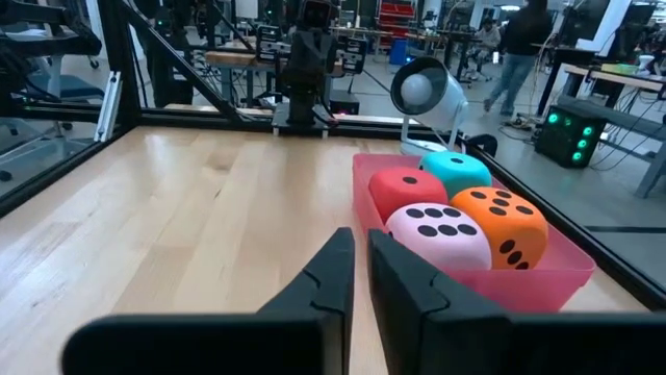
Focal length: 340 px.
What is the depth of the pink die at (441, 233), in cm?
28.9
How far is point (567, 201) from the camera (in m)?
2.434
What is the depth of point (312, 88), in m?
0.709
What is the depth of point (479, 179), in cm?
42.3
